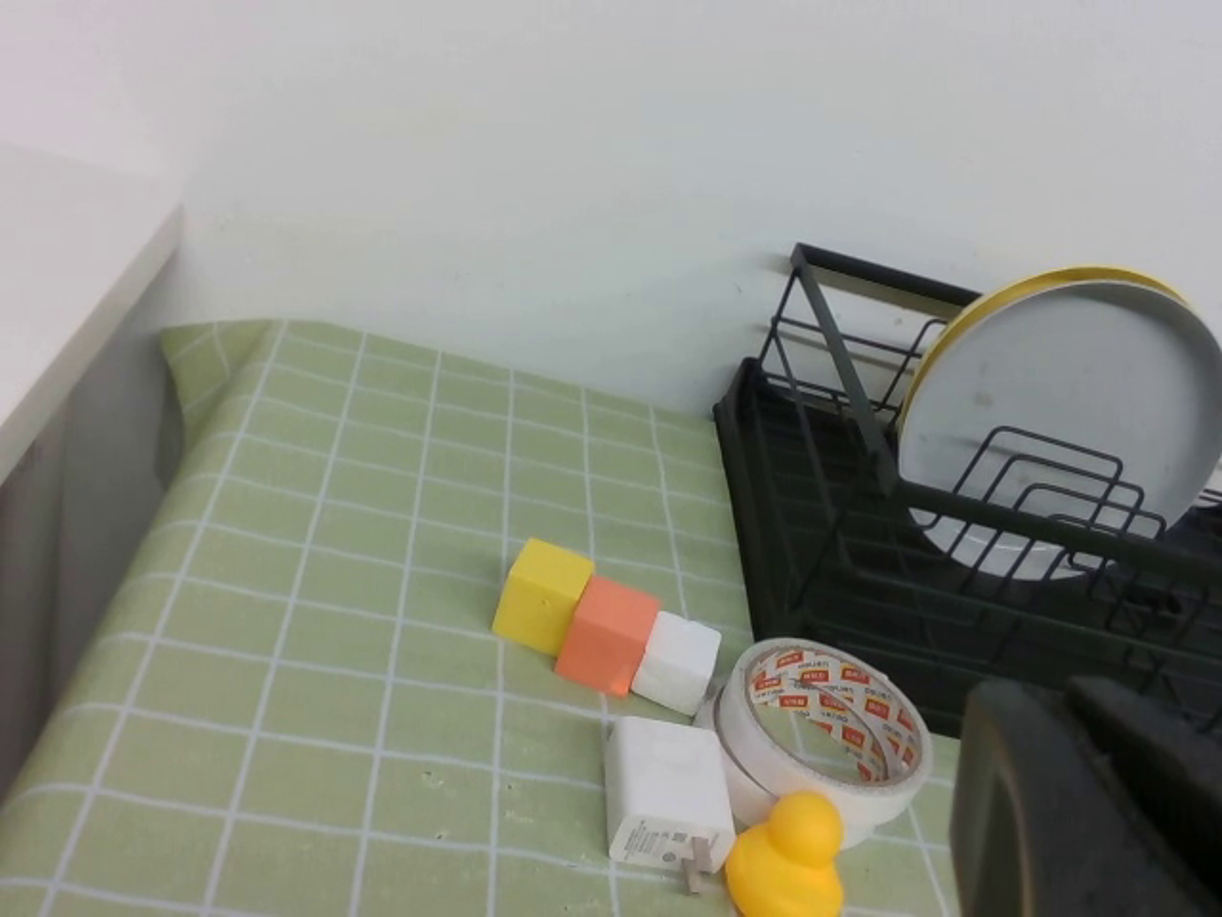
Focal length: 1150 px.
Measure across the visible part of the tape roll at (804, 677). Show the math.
Real size ≈ 9.3 cm
Edges: (727, 679), (896, 816)
Apparent size = sqrt((896 - 727)^2 + (816 - 679)^2) = 218 px
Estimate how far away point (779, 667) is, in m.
0.56
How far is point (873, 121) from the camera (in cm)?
73.1
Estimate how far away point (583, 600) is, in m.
0.54
